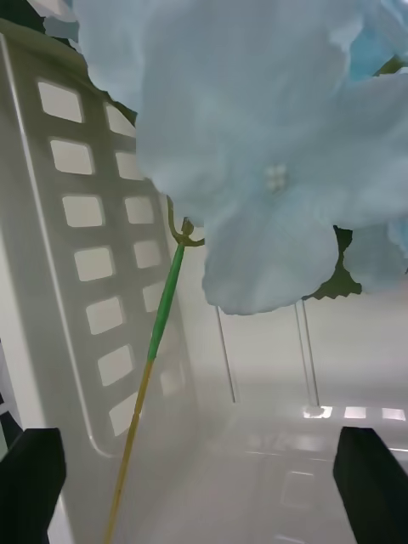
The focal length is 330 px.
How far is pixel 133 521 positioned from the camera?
162 mm

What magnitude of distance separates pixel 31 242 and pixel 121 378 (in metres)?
0.079

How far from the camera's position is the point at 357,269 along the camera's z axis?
0.116m

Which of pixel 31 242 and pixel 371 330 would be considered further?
pixel 371 330

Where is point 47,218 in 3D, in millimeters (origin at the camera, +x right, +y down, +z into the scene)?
(-65, -23, 140)

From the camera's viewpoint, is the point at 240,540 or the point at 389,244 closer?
the point at 389,244

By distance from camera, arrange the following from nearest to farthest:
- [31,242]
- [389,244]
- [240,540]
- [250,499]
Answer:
[389,244] → [31,242] → [240,540] → [250,499]

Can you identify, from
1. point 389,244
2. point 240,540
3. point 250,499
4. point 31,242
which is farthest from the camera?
point 250,499

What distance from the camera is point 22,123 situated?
0.134m

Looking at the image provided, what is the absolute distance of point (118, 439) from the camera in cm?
16.1

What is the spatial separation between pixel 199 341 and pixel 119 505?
0.096 meters

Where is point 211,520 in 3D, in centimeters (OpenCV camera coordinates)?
(0.5, 13.0, 17.2)

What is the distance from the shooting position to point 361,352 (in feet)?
0.575

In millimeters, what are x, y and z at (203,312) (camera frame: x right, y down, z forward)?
(1, 25, 210)

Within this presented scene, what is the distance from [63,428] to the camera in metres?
0.137

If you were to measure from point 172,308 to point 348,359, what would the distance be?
10.5 centimetres

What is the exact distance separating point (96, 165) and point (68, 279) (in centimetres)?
6.1

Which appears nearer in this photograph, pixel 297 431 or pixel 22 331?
pixel 22 331

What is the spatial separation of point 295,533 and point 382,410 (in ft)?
0.245

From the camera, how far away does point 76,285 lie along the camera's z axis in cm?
15.0

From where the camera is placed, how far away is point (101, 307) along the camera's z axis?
0.526 feet

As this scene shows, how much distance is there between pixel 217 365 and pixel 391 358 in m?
0.099

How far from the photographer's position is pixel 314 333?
0.185 metres
